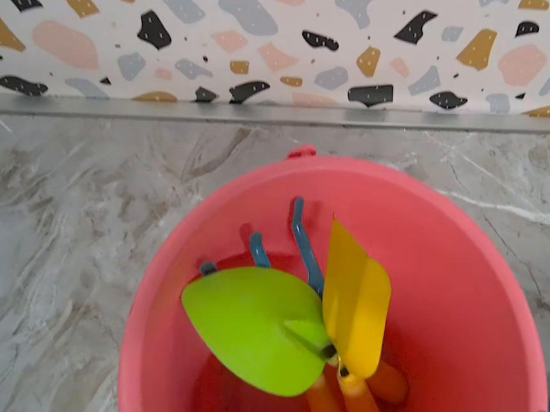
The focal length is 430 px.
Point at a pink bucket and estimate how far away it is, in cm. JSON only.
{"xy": [481, 265], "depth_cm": 24.9}
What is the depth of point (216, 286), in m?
0.250
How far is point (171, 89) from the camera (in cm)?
49.3
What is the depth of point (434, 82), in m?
0.499
